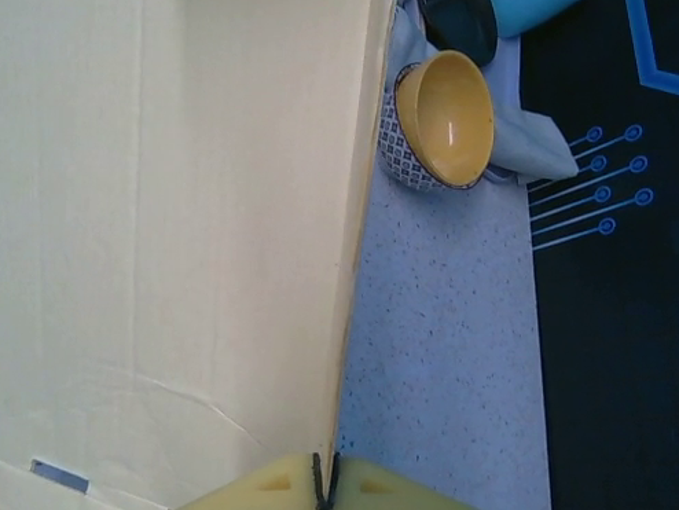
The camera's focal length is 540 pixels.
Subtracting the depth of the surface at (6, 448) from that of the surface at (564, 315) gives 0.414 m.
